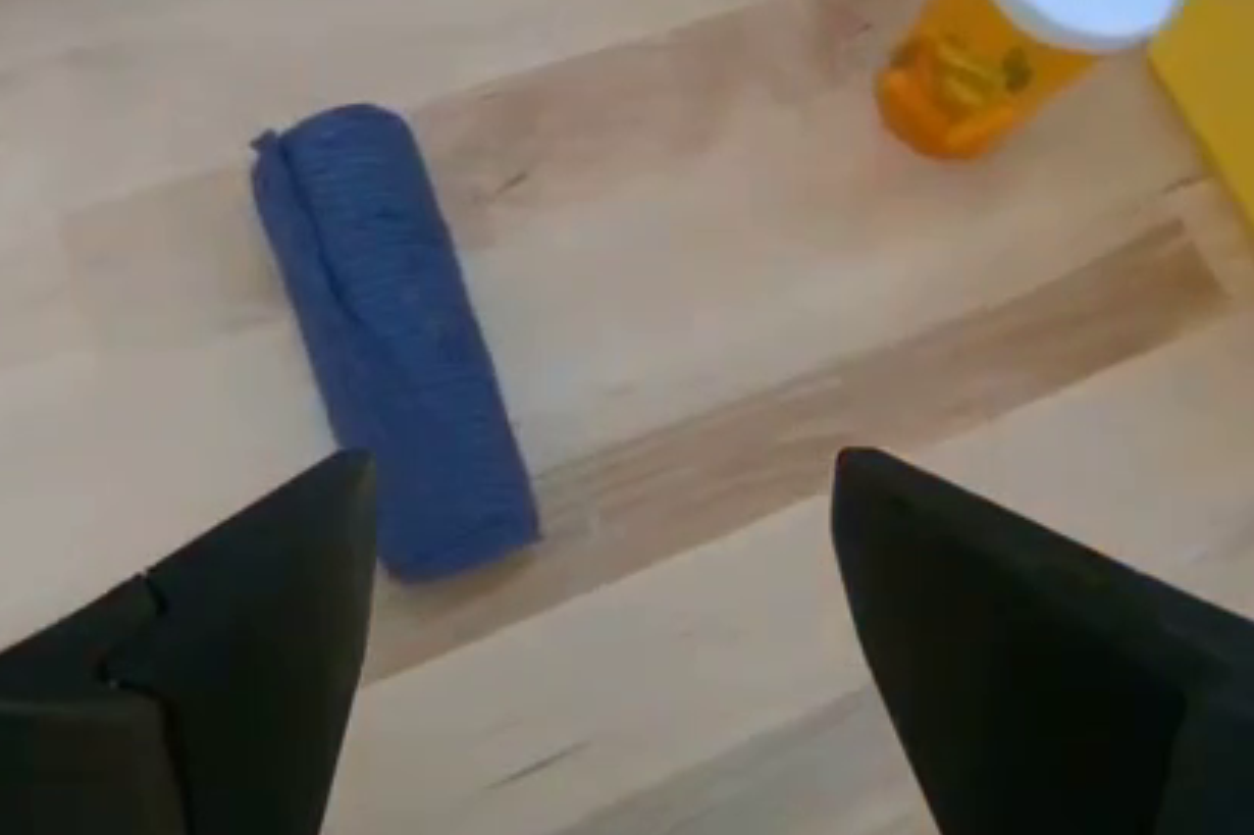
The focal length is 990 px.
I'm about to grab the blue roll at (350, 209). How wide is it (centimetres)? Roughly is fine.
about 4 cm
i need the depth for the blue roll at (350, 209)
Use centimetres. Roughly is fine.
about 22 cm
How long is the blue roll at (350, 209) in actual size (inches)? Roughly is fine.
about 4 in
